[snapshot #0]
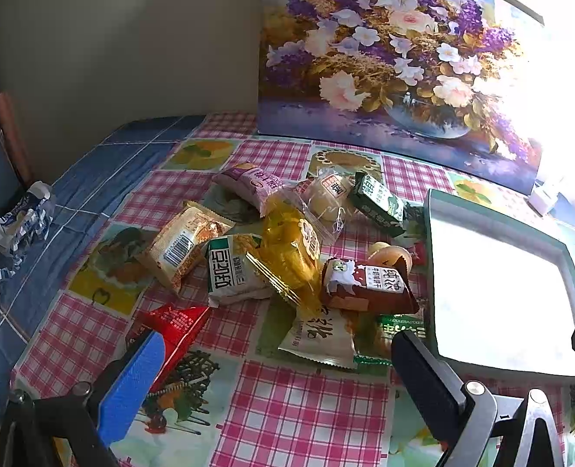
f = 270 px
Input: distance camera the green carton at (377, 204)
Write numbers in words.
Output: Two hundred eighty millimetres
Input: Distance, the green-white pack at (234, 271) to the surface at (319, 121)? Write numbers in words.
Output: Three hundred thirty-nine millimetres
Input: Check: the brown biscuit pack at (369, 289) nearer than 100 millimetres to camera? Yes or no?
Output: No
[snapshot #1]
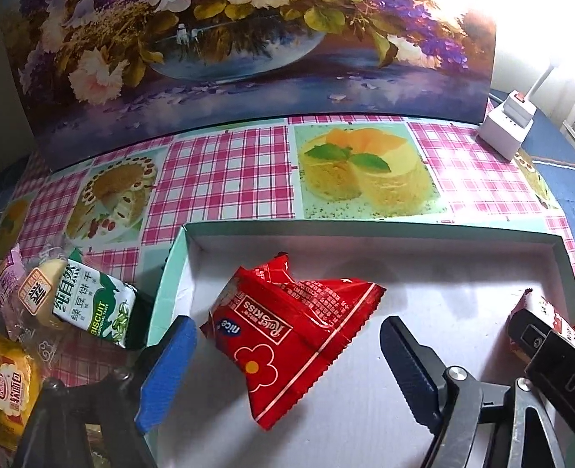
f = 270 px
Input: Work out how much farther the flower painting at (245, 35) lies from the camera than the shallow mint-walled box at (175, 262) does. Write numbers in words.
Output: Forty-four millimetres
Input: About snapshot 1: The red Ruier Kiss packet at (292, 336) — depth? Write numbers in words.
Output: Ninety-eight millimetres
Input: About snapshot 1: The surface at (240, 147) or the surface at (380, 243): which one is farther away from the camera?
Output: The surface at (240, 147)
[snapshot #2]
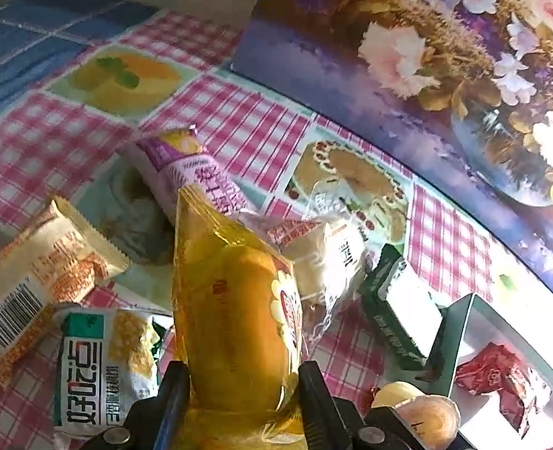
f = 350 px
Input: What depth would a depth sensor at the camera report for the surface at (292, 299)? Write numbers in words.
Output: One hundred twenty millimetres
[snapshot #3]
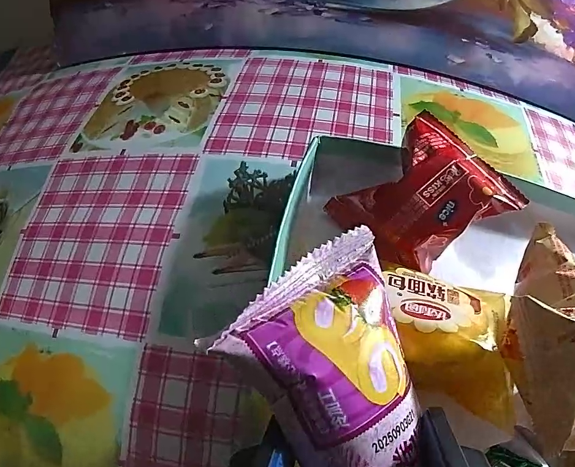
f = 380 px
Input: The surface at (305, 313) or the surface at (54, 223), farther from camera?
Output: The surface at (54, 223)
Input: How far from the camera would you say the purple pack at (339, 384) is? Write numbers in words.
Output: Ninety millimetres
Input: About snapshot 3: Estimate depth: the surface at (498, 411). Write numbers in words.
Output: One hundred twenty millimetres
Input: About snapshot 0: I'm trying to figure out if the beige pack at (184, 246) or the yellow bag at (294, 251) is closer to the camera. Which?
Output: The yellow bag
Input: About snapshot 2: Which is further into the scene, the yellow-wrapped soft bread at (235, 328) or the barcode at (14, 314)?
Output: The barcode
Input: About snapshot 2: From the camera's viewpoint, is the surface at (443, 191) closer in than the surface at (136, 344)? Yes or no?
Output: No
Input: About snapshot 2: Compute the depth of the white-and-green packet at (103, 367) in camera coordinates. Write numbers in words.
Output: One hundred thirty-eight millimetres
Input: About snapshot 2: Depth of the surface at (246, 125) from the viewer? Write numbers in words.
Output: Three hundred ten millimetres
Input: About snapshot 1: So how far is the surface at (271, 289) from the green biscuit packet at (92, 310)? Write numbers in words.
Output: One hundred twenty millimetres
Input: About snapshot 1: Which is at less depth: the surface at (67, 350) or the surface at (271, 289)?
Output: The surface at (271, 289)
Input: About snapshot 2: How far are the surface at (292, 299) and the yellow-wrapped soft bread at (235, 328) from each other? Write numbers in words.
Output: Twenty-five millimetres
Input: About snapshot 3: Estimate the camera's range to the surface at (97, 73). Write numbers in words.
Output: Three hundred twenty millimetres
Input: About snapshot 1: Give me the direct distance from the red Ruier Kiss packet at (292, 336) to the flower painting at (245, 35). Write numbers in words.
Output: Two hundred forty-seven millimetres
